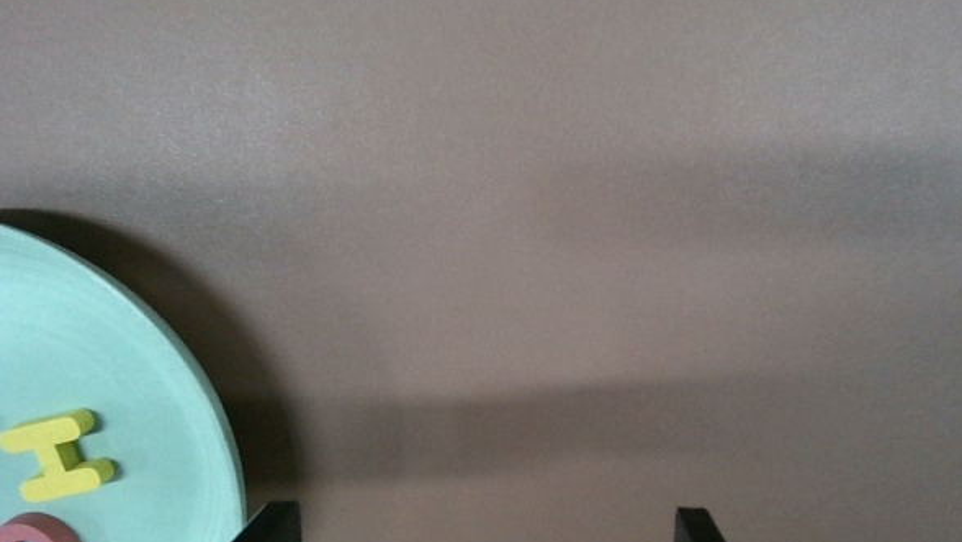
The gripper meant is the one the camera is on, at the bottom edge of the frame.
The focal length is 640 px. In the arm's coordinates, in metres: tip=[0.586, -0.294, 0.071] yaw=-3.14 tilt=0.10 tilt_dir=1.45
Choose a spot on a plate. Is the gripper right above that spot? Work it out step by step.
Plate: pixel (82, 344)
Going straight down, the gripper lands at: (503, 427)
Offset right in the image ≈ -0.153 m
Offset up in the image ≈ 0.035 m
Image right, in the arm's axes = (cos(yaw), sin(yaw)) = (cos(-3.14), sin(-3.14)) = (-1.000, -0.002)
Image up, in the arm's axes = (-sin(yaw), cos(yaw)) = (0.002, -1.000)
Move = offset right * image right + offset up * image up = -0.153 * (-1.000, -0.002) + 0.035 * (0.002, -1.000) = (0.153, -0.035) m
Target = tip + move = (0.586, -0.294) + (0.153, -0.035) = (0.739, -0.329) m
Length of the move = sqrt(0.153^2 + (-0.035)^2) = 0.157 m
Lined up (within 0.02 m)? 0.157 >= 0.02, so no
